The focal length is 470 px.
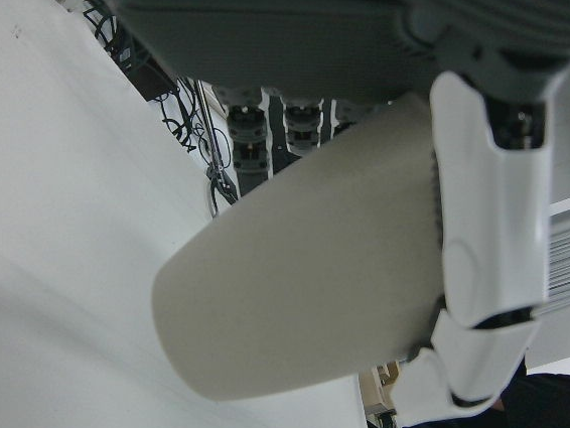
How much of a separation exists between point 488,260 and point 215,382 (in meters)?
0.088

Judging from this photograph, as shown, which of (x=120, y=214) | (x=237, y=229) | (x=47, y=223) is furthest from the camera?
(x=120, y=214)

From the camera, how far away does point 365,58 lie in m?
0.087

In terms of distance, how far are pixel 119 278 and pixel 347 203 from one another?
1.404ft

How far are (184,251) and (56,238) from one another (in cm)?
33.6

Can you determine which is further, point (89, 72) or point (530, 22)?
point (89, 72)

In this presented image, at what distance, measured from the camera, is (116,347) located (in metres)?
0.444

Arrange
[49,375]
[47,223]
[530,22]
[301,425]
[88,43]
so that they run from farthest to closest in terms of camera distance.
1. [301,425]
2. [88,43]
3. [47,223]
4. [49,375]
5. [530,22]

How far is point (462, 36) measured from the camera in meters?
0.070

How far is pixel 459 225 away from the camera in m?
0.082

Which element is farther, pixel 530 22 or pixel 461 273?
pixel 461 273

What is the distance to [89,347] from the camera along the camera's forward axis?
413 mm

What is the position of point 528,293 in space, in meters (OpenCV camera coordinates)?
(0.042, 0.014, 0.079)

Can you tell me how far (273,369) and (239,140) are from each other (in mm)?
91

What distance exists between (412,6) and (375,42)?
0.012 metres

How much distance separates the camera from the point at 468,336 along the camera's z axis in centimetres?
8.8

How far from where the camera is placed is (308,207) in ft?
0.359

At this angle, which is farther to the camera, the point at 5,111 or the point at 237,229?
the point at 5,111

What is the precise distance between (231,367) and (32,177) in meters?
0.367

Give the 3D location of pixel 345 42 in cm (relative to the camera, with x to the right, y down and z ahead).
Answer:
(1.1, -3.0, 8.2)

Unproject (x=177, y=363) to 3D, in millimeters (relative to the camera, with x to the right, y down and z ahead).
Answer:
(-31, 44, 138)

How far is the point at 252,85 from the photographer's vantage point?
96 millimetres

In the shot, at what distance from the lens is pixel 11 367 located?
1.103ft
